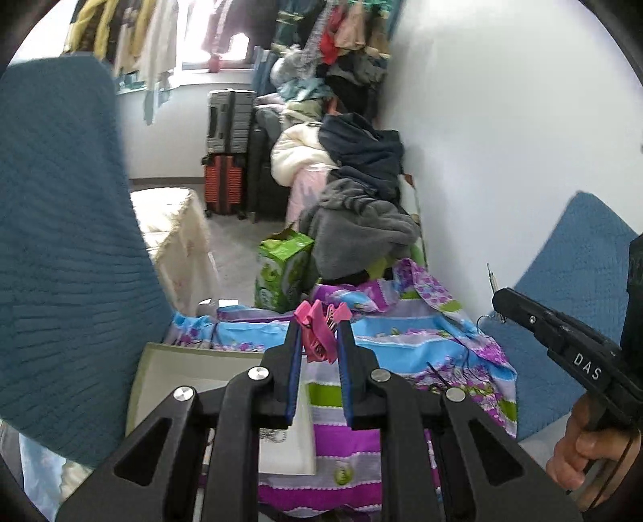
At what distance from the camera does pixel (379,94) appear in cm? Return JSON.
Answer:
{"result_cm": 125.0}
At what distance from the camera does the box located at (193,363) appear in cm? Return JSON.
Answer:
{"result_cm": 33.8}
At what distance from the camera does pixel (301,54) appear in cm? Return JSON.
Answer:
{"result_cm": 98.2}
